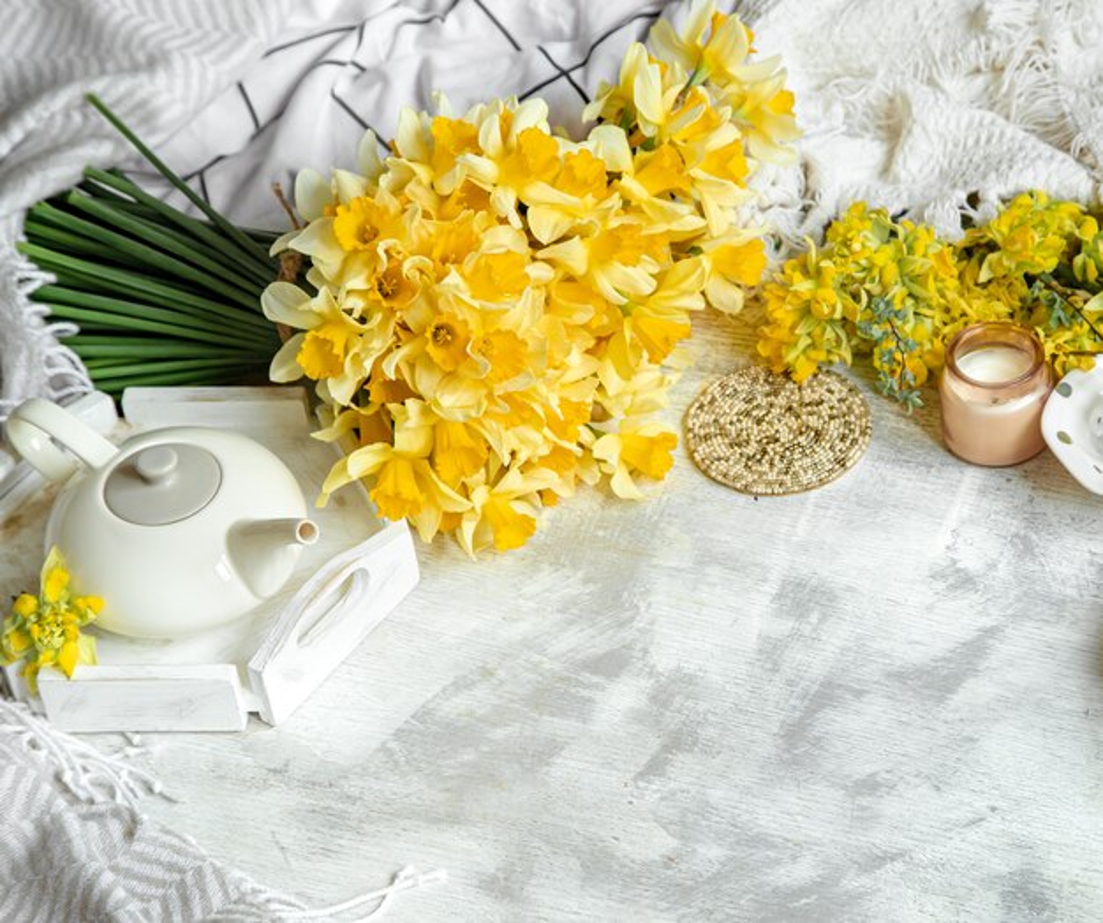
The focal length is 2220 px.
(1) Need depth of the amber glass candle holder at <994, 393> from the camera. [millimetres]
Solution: ~1308 millimetres
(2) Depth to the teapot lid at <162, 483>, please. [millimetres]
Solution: ~1225 millimetres
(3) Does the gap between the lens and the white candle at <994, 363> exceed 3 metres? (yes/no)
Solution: No
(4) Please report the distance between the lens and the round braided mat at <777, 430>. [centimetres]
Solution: ~137.8 centimetres
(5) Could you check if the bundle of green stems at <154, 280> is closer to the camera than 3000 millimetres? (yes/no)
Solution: Yes
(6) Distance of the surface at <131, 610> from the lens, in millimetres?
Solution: ~1227 millimetres
